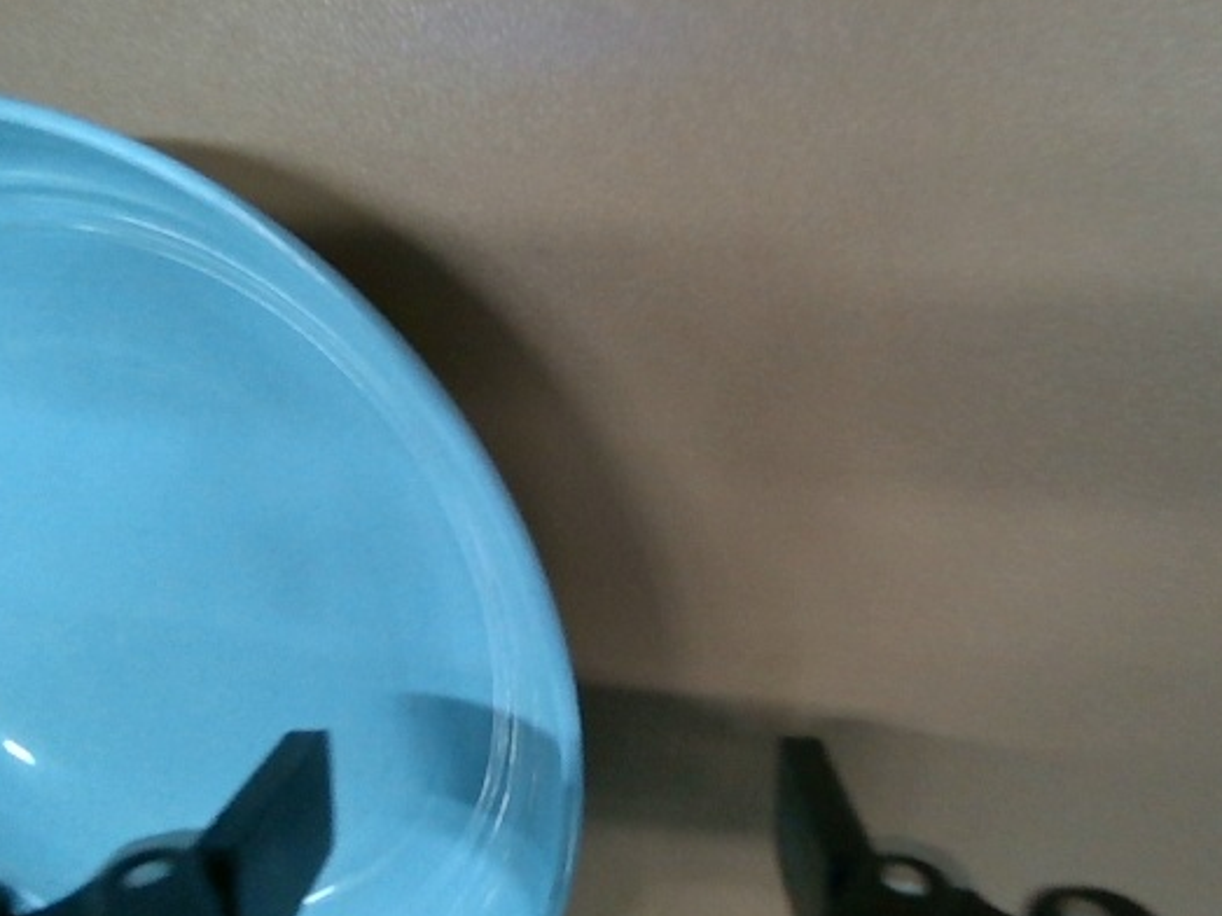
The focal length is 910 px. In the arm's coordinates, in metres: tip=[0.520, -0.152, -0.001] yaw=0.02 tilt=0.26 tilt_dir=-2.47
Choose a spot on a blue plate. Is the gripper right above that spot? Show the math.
Blue plate: at (185, 519)
Going straight down, the gripper lands at: (560, 769)
Error right in the image ≈ -0.064 m
Error up in the image ≈ 0.047 m
Image right, in the arm's axes = (cos(yaw), sin(yaw)) = (cos(0.02), sin(0.02)) = (1.000, 0.020)
Image up, in the arm's axes = (-sin(yaw), cos(yaw)) = (-0.020, 1.000)
Move = error right · image right + error up · image up = -0.064 · (1.000, 0.020) + 0.047 · (-0.020, 1.000) = (-0.065, 0.046) m
Target = tip + move = (0.520, -0.152) + (-0.065, 0.046) = (0.455, -0.106) m
Distance to move = √((-0.065)² + 0.046²) = 0.080 m
Lined up (within 0.02 m)? 0.080 ≥ 0.02, so no
